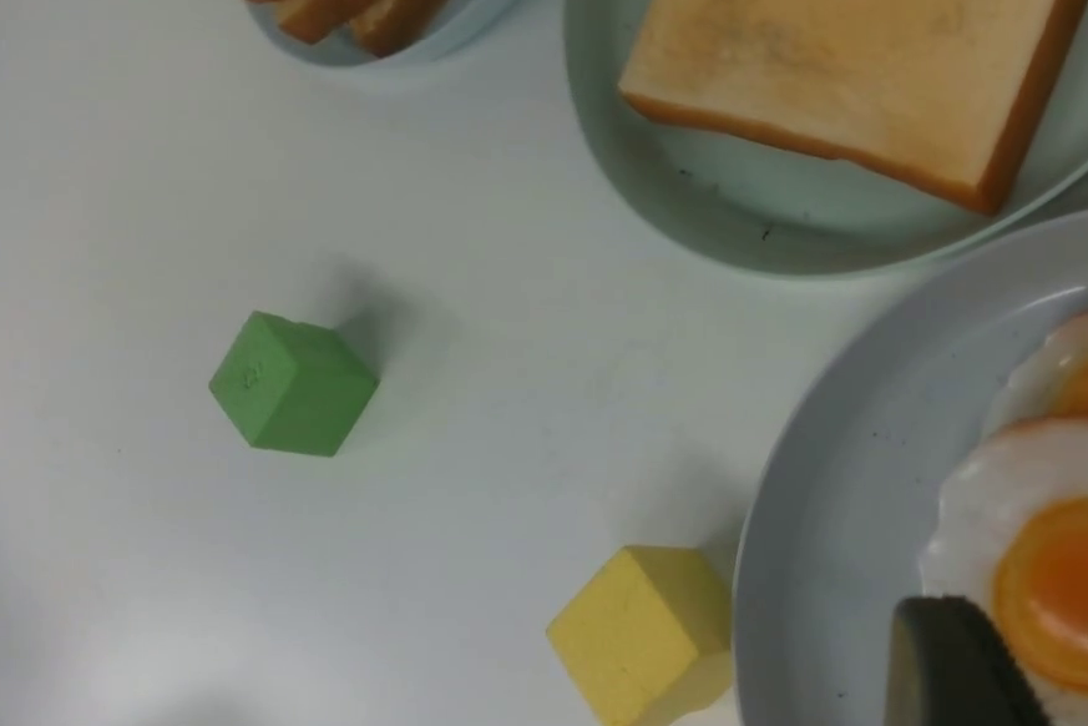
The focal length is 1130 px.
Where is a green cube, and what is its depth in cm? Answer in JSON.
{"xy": [291, 384], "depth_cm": 37.0}
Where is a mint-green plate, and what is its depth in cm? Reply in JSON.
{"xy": [783, 212], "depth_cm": 30.8}
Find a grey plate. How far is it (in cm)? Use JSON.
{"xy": [882, 430], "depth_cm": 28.0}
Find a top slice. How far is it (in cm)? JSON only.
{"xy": [861, 50], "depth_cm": 28.1}
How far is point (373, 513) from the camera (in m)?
0.39
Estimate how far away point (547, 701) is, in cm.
33.5
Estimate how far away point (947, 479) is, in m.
0.27
